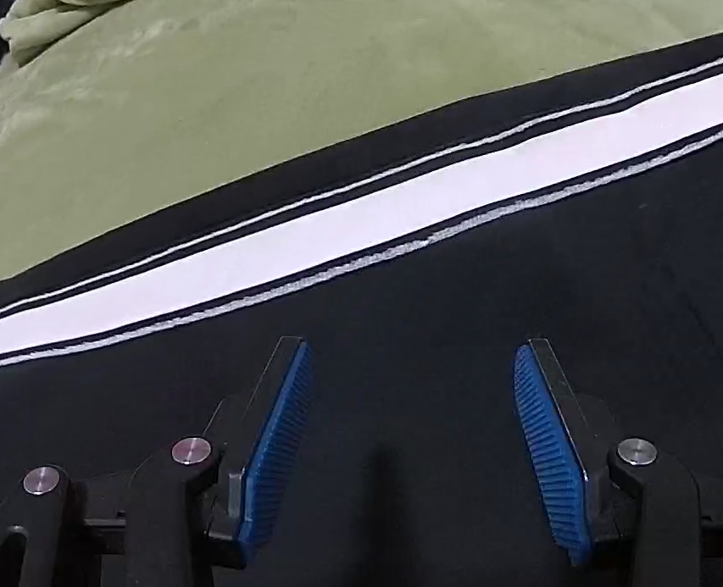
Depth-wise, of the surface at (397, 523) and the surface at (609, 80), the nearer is the surface at (397, 523).
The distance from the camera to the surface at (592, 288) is 173 mm.
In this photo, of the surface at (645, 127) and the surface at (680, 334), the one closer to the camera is the surface at (680, 334).
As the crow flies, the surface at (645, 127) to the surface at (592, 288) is 83 mm.
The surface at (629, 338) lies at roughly 159 mm from the camera.
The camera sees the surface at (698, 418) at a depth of 135 mm.
